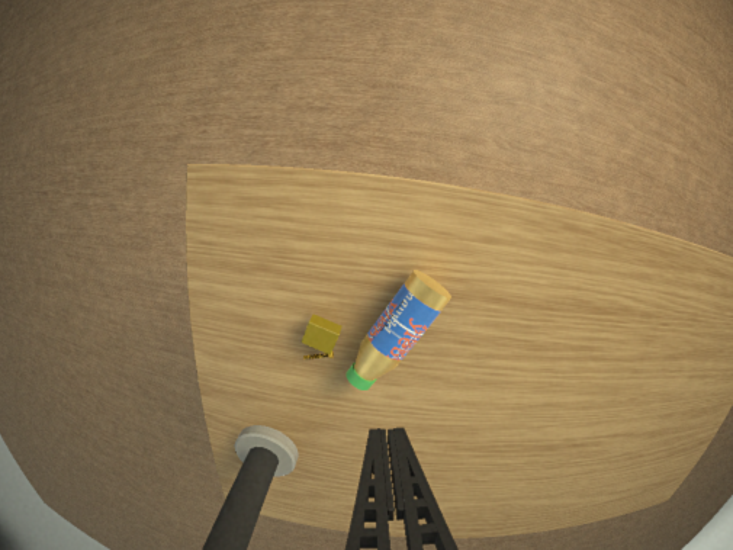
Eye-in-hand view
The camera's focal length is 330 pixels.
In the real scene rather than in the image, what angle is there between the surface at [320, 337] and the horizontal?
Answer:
1 deg
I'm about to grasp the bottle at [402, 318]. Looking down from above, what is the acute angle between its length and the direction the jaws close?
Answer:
57 deg
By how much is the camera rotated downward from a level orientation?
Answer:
73 deg
